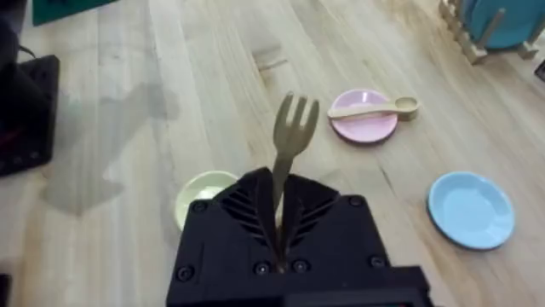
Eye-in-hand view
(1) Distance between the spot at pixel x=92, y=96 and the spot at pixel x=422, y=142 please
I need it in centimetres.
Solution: 44.3 cm.
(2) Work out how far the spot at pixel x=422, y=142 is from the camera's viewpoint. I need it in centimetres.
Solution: 36.4 cm.
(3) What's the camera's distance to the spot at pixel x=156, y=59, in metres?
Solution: 0.468 m.
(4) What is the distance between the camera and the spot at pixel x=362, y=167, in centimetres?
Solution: 35.4 cm.
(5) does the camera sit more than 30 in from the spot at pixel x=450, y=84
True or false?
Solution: False.
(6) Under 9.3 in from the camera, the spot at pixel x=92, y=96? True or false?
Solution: False.
